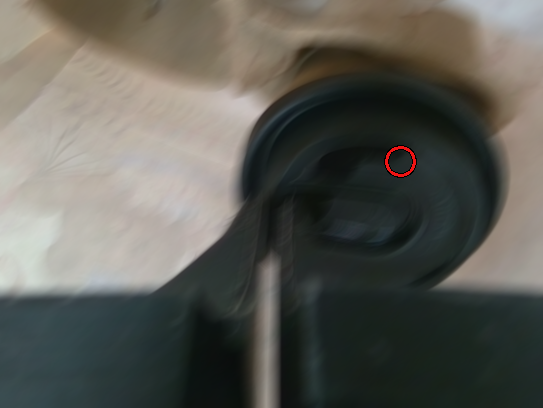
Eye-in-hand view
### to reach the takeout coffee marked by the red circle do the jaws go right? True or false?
true

